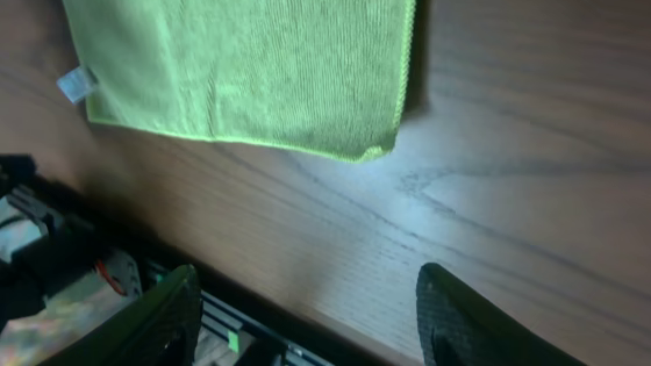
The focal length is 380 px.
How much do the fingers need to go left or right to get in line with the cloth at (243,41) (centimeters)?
3.9 cm to the left.

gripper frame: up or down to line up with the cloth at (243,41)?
Up.

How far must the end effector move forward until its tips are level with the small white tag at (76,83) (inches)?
10.0 in.

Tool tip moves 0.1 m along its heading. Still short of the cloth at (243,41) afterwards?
Yep.

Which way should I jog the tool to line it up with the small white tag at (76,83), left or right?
Left.

